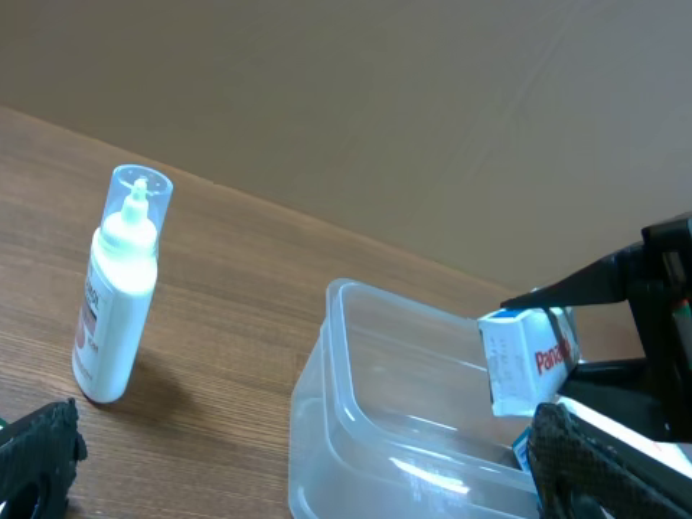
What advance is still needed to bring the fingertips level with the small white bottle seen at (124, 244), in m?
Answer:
about 0.145 m
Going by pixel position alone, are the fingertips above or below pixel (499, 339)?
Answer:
below
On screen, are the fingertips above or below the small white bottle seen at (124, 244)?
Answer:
below
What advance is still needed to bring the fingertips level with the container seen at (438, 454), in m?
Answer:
about 0.085 m
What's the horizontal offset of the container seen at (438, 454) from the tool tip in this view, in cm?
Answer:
right 6.2 cm
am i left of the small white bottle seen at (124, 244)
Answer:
nope
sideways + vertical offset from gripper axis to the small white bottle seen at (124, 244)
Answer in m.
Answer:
left 0.092 m; down 0.025 m
